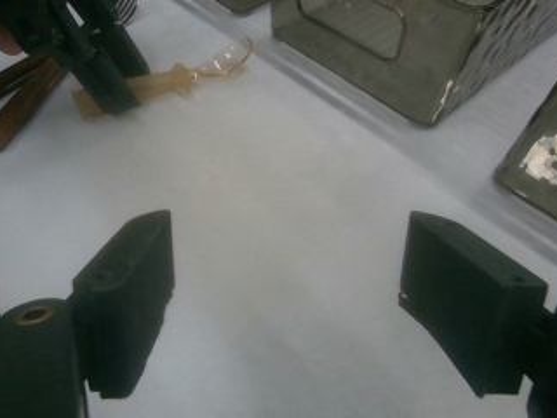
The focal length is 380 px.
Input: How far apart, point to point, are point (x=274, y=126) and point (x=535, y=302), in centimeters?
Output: 19.4 cm
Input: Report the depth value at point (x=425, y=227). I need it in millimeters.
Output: 92 mm
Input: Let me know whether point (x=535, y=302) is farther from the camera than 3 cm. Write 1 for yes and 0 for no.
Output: 1
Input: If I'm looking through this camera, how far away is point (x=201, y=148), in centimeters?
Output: 23.3 cm
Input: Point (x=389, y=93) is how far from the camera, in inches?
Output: 9.6 in
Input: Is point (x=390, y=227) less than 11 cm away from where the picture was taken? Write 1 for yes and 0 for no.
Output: 0
